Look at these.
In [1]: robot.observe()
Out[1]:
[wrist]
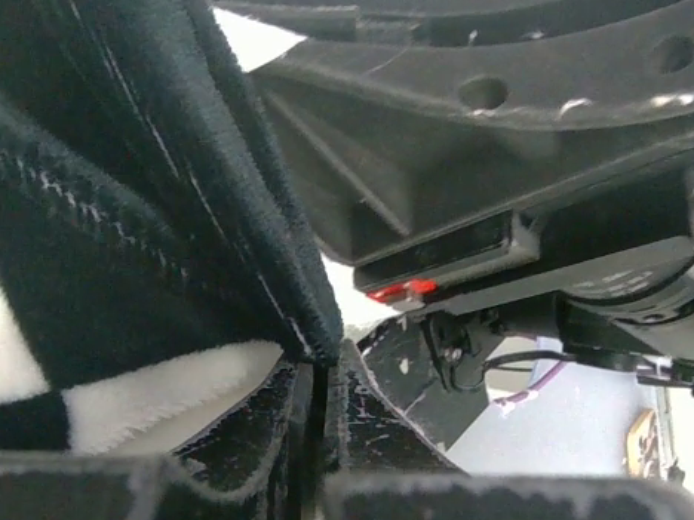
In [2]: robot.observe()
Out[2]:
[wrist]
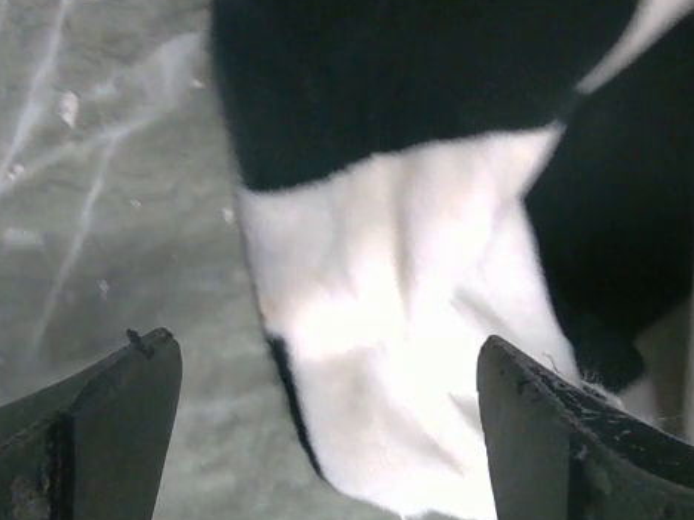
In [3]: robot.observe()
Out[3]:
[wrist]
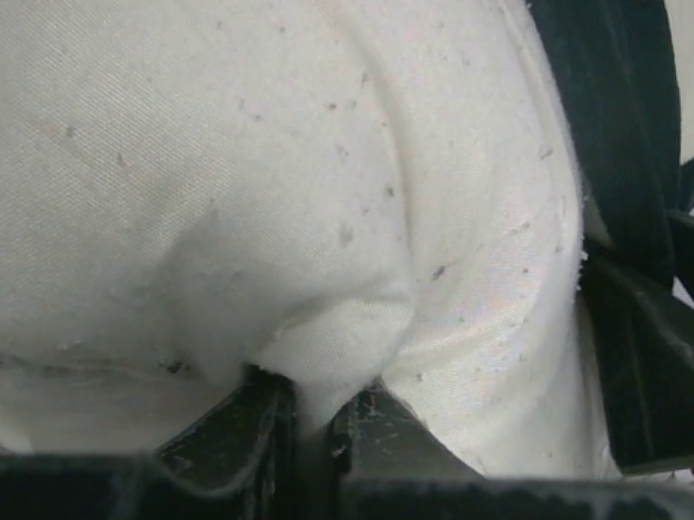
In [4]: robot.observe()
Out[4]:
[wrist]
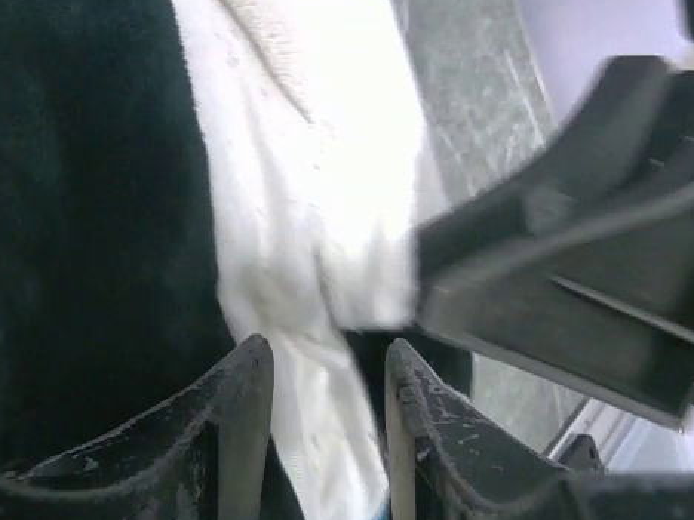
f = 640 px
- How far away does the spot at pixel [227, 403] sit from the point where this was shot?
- Somewhere near 10.1 cm.
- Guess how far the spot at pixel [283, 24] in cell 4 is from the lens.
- 16.3 cm from the camera.
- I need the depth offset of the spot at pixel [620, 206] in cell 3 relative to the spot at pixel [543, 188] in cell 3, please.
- 4.6 cm farther.
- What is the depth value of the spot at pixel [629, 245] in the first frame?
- Somewhere near 13.1 cm.
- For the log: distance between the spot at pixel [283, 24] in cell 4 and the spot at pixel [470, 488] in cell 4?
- They're about 13.1 cm apart.
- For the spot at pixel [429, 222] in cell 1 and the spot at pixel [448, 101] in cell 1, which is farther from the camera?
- The spot at pixel [429, 222] in cell 1, by depth.
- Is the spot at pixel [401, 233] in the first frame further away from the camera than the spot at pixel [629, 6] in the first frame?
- yep
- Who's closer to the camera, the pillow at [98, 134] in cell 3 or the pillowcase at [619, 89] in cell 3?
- The pillow sits closer.
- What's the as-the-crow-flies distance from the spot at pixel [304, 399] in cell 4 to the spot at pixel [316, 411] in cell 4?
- 0.5 cm or so.
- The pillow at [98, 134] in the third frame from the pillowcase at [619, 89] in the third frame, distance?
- I'd say 14.0 cm.
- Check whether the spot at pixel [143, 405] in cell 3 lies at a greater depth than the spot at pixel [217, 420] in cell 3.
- yep
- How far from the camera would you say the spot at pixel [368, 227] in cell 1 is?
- It's about 16.4 cm away.
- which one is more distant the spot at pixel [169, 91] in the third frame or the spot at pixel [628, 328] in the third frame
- the spot at pixel [628, 328] in the third frame
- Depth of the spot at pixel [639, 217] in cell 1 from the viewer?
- About 13.0 cm from the camera.
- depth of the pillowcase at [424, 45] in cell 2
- 18.1 cm, roughly.
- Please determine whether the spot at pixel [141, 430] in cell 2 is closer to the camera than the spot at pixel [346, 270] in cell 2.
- yep
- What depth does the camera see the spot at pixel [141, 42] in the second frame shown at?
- I'd estimate 15.5 cm.
